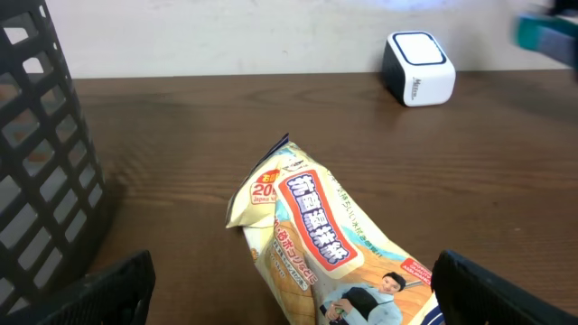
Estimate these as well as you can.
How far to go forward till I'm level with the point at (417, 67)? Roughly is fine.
roughly 16 inches
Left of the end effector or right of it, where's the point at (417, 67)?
right
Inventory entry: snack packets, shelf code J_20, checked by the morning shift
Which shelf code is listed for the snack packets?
The shelf code listed for the snack packets is J_20.
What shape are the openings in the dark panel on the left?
Diamond-like holes
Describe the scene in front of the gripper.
A colorful plastic packet with East Asian lettering and a picture of a person lies on a dark brown wooden surface. A small black and white cube-shaped object sits near a pale wall at the back. A dark perforated panel stands on the left, and something teal is blurred at the upper right.
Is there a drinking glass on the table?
No, there is no drinking glass on the table.
